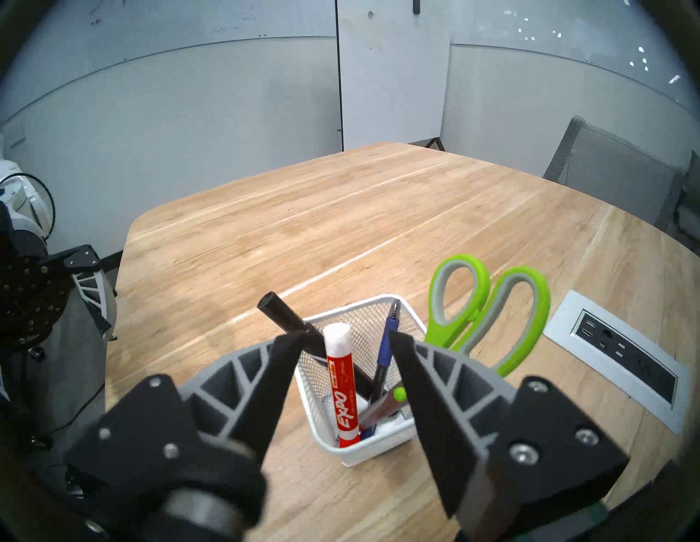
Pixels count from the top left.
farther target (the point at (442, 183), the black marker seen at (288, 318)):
point at (442, 183)
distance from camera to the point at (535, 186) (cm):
65.4
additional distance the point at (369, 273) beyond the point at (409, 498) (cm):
21.7
